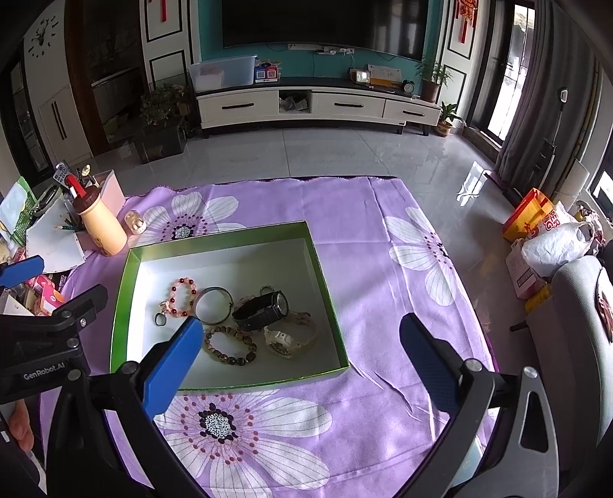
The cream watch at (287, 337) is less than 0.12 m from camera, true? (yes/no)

No.

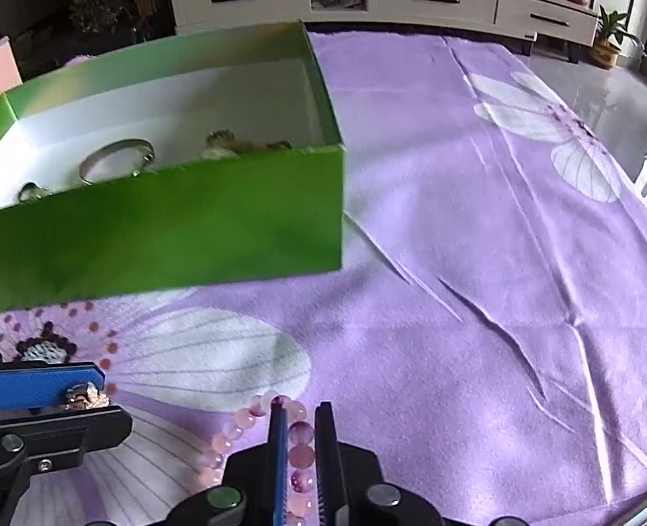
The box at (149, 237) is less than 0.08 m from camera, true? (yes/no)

No.

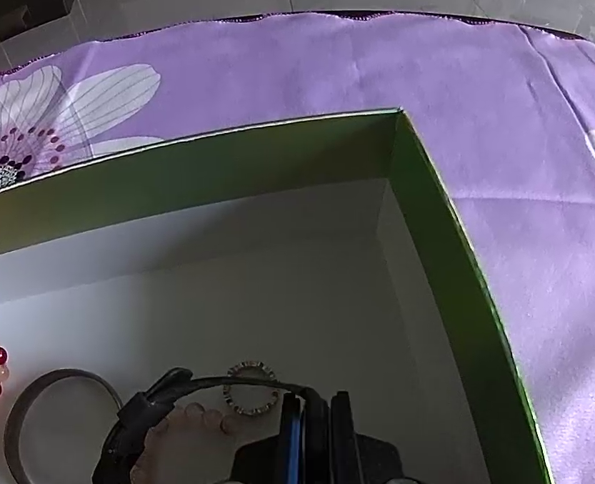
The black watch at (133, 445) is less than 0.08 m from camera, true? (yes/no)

No.

